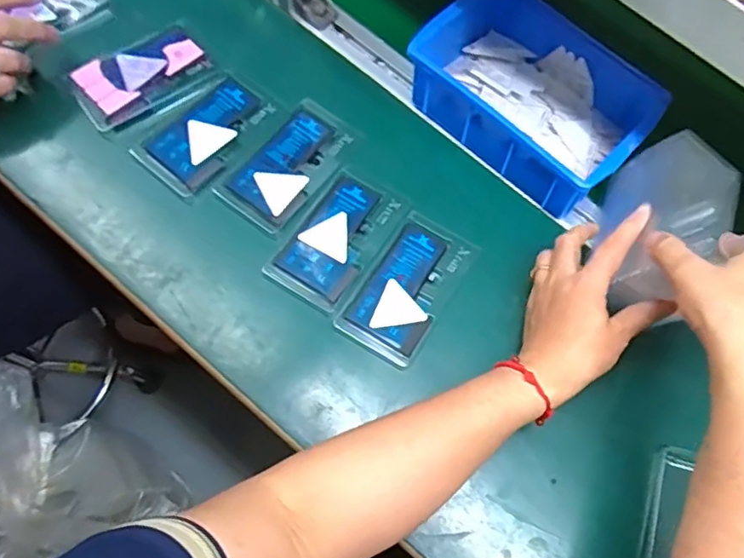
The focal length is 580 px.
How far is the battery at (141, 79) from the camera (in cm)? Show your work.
Edge pixels: (78, 102), (206, 52)
Real size ≈ 12.5 cm
Size in pixels = √((206 − 78)² + (102 − 52)²) = 137 px
Depth = focal length × real size / size in pixels = 580 × 12.5 / 137 = 52.9 cm
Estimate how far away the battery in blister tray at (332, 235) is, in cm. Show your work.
Edge pixels: (373, 188), (294, 292)
Real size ≈ 11.2 cm
Size in pixels = √((373 − 294)² + (292 − 188)²) = 131 px
Depth = focal length × real size / size in pixels = 580 × 11.2 / 131 = 49.6 cm
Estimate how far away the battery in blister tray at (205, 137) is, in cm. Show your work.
Edge pixels: (156, 176), (259, 97)
Real size ≈ 11.6 cm
Size in pixels = √((259 − 156)² + (176 − 97)²) = 130 px
Depth = focal length × real size / size in pixels = 580 × 11.6 / 130 = 51.8 cm
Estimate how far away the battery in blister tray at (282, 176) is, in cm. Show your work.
Edge pixels: (327, 120), (243, 213)
Real size ≈ 11.2 cm
Size in pixels = √((327 − 243)² + (213 − 120)²) = 125 px
Depth = focal length × real size / size in pixels = 580 × 11.2 / 125 = 52.0 cm
